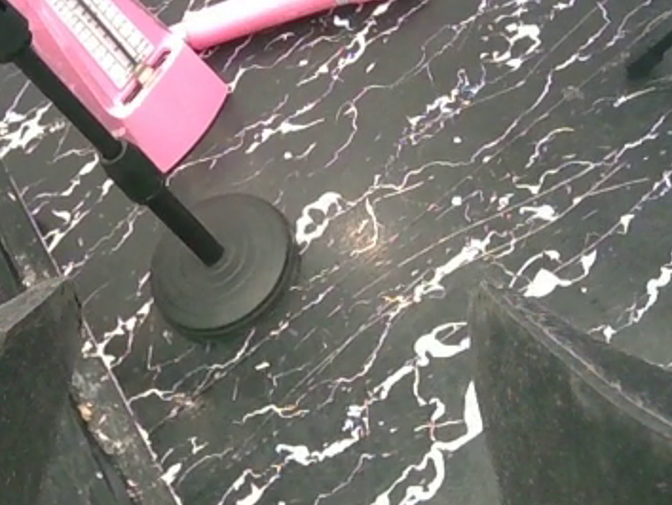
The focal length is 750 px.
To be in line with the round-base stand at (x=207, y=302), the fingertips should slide 4.6 centimetres left.
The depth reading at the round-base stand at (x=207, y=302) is 50.2 centimetres.
